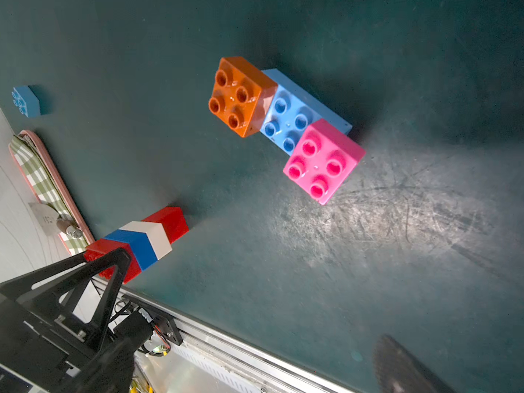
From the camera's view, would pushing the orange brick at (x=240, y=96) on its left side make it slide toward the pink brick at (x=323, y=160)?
Yes.
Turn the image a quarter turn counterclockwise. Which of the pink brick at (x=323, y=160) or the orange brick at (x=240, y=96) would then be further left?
The orange brick.
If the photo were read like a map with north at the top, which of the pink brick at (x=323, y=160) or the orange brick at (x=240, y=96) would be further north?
The orange brick.
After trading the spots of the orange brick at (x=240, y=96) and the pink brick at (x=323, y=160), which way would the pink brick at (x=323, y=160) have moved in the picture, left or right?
Left.
